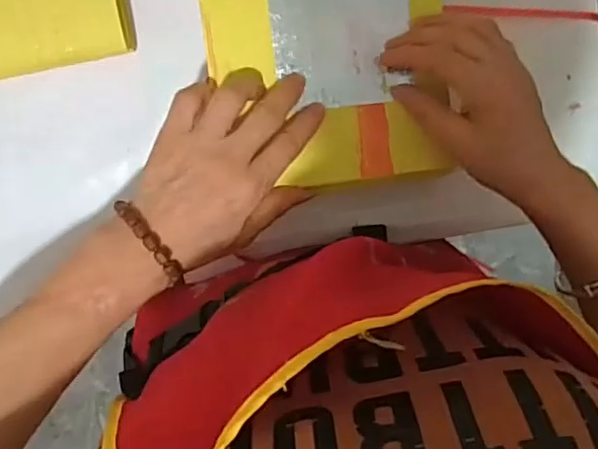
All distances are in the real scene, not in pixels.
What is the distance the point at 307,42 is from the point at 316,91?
1.26 inches

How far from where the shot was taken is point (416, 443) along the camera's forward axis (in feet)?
0.623

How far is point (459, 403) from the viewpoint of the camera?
199 mm

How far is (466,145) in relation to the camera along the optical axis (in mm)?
344

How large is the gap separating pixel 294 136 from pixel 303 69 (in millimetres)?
53

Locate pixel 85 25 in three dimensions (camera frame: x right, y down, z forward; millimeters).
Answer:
(-147, -139, 386)

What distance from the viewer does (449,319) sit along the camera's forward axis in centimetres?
24.4

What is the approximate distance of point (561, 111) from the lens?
443mm

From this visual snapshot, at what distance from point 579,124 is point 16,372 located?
0.420 meters

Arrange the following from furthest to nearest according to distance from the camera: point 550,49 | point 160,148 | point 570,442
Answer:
point 550,49, point 160,148, point 570,442

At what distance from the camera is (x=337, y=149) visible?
1.232 feet

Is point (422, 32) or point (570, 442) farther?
point (422, 32)

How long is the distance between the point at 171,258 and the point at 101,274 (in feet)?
0.126

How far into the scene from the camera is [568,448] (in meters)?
0.182

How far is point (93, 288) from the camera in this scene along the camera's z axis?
0.321 metres

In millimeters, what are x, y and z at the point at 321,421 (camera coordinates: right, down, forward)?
(8, 65, 201)

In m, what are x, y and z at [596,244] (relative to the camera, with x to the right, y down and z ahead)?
(0.172, 0.010, 0.335)

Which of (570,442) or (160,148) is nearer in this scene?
(570,442)

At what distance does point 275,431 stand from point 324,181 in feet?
0.663

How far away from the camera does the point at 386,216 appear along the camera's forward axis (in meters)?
0.466

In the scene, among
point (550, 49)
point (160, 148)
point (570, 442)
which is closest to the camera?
point (570, 442)

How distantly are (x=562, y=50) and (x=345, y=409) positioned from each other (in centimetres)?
35.4
